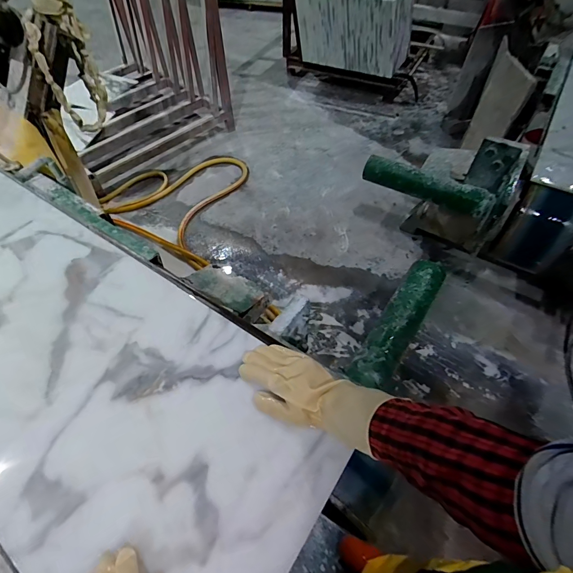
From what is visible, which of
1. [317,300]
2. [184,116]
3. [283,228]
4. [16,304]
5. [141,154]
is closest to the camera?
[16,304]

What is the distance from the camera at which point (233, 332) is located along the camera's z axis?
67.2 centimetres

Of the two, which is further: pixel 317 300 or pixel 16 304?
pixel 317 300

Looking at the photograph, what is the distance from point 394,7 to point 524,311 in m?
2.010

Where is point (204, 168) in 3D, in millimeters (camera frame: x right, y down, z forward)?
(-522, -749, 2166)

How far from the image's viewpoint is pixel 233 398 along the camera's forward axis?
59.4 cm

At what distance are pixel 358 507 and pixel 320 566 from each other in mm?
729

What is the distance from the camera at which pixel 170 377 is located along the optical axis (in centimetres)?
61.9

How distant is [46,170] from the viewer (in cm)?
109.2

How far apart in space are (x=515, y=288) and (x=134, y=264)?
162.4cm

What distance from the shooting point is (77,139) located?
205.8 cm

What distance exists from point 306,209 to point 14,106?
1359 millimetres

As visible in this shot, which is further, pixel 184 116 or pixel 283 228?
pixel 184 116

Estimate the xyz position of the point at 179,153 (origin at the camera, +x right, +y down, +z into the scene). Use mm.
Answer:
(-704, -879, 2249)

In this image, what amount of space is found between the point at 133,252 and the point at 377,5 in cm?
236.8

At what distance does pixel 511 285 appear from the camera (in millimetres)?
1642

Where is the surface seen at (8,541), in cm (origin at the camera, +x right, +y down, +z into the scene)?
(-38.6, 35.3, 48.0)

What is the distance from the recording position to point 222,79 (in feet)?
6.940

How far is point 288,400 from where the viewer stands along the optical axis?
558mm

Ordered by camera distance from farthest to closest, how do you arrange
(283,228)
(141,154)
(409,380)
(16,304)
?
(141,154) → (283,228) → (409,380) → (16,304)

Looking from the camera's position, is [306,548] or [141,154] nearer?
[306,548]

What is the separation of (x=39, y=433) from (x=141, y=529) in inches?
9.25

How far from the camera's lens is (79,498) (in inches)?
20.29
